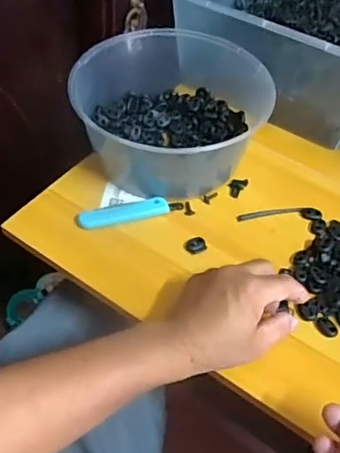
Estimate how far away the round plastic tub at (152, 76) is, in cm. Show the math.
Opposite edges: (68, 100), (275, 100)
True size ≈ 24.8 cm
Apparent size = 275 - 68 = 207 px
Focal length ≈ 520 px
Distance from the camera = focal length × true size / apparent size = 520 × 24.8 / 207 = 62.3 cm
